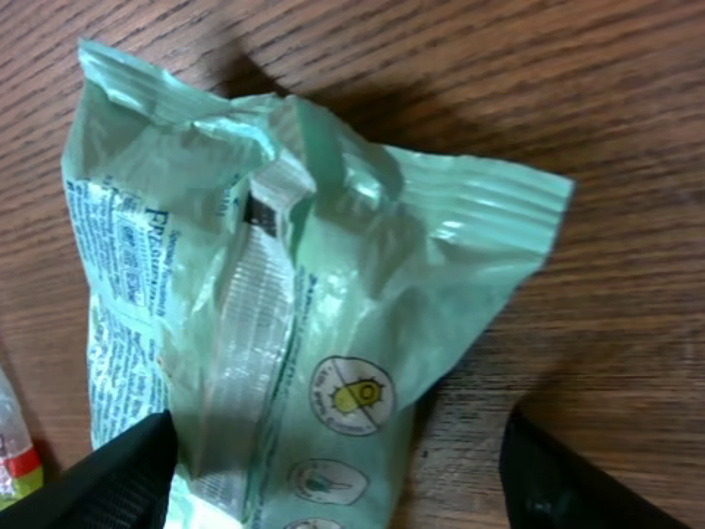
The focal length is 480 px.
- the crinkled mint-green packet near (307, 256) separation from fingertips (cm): 5
